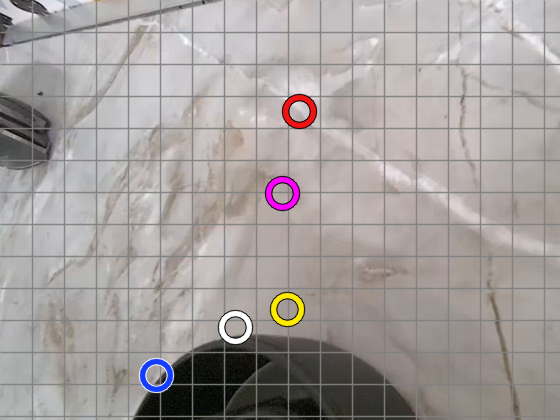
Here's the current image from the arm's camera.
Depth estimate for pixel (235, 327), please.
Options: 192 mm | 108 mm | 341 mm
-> 192 mm
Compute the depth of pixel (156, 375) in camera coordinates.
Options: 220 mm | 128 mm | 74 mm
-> 220 mm
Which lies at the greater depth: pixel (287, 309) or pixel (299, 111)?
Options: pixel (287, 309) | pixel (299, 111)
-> pixel (299, 111)
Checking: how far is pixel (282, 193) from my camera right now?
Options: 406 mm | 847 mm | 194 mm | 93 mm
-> 194 mm
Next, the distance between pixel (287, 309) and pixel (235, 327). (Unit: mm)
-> 29 mm
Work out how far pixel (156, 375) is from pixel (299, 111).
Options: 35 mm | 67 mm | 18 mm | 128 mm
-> 128 mm
